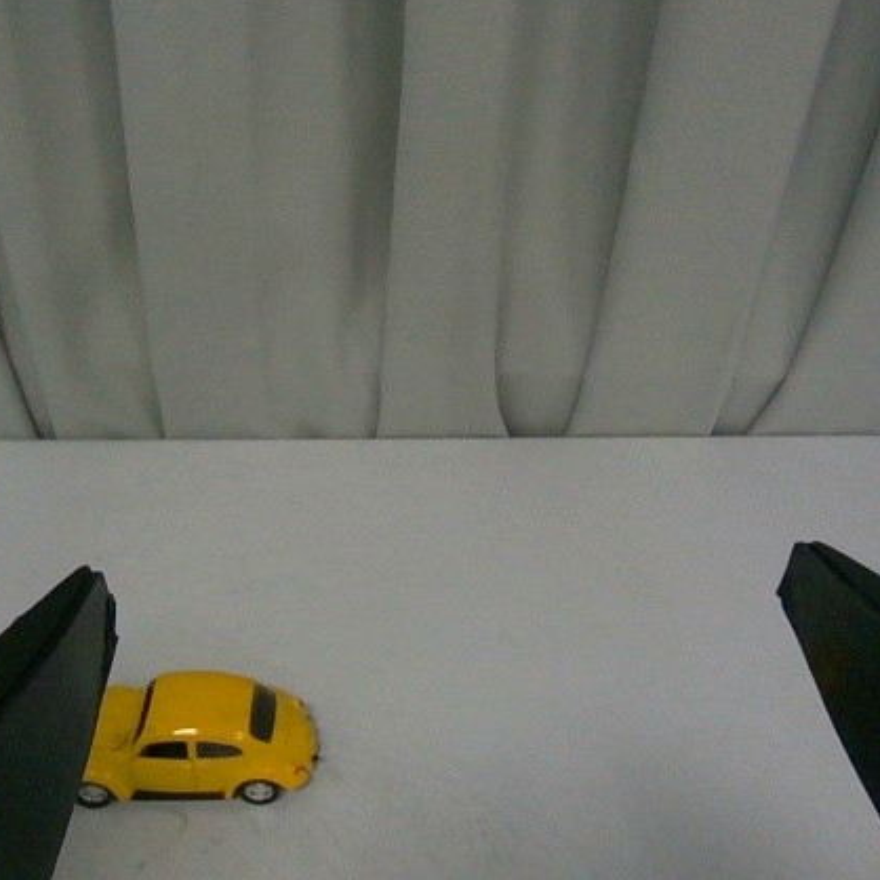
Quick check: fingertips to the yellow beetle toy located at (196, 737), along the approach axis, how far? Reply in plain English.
Ignoring sideways offset, the yellow beetle toy located at (196, 737) is ahead of the fingertips along the tool axis by 144 mm.
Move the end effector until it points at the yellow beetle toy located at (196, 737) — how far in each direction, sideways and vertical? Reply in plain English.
The gripper is lined up with the yellow beetle toy located at (196, 737) once it moves 68 mm left and 221 mm down.
